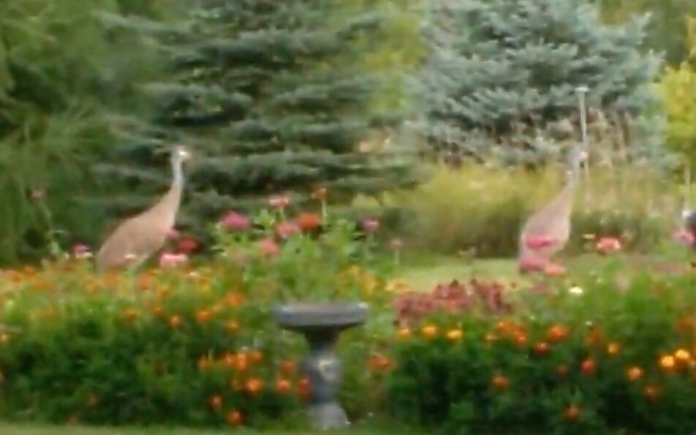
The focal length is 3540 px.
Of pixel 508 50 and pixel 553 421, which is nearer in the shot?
pixel 553 421

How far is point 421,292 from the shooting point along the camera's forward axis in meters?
21.4

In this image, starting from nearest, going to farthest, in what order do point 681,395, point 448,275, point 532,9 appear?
point 681,395 → point 448,275 → point 532,9

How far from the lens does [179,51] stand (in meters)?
38.1

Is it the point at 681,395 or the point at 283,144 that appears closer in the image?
the point at 681,395

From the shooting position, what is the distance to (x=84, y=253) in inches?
852

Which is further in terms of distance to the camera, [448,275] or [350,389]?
[448,275]

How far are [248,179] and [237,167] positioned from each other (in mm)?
406

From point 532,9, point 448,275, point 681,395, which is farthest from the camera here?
point 532,9

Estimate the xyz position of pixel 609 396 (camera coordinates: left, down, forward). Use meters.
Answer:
(-1.27, 0.87, 17.26)

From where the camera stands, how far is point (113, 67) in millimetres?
40796

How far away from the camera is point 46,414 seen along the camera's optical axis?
18.6m

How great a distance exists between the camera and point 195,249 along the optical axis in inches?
1389

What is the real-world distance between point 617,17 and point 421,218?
36335mm

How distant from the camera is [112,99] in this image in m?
41.0

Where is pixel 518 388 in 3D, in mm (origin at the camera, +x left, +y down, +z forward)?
(-831, 833, 17246)

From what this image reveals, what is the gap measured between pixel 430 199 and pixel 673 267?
66.8 ft

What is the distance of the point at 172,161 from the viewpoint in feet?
112

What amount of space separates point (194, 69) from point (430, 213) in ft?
9.92

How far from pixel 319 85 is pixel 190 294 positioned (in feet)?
64.1

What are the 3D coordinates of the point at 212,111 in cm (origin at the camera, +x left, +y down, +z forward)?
(145, -113, 3788)

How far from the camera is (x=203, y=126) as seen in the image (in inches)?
1511

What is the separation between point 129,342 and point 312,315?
1.17 m
